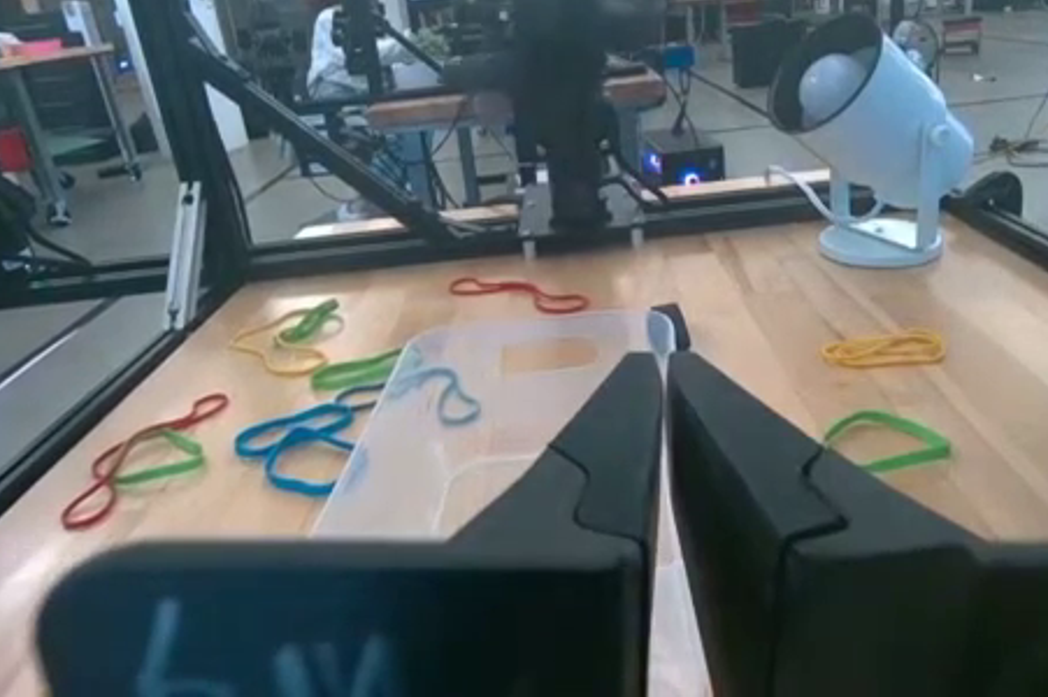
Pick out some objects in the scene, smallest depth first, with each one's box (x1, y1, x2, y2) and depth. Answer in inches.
green rubber band: [823, 411, 953, 474], 15.7 in
clear plastic container: [314, 311, 709, 697], 16.5 in
red rubber band: [60, 393, 230, 532], 18.0 in
blue rubber band: [235, 402, 356, 497], 18.4 in
yellow rubber band: [820, 328, 946, 367], 20.1 in
green rubber band: [311, 348, 402, 393], 21.4 in
white lamp: [769, 14, 974, 267], 23.1 in
green rubber band: [277, 300, 342, 344], 25.9 in
red rubber band: [448, 276, 590, 316], 27.4 in

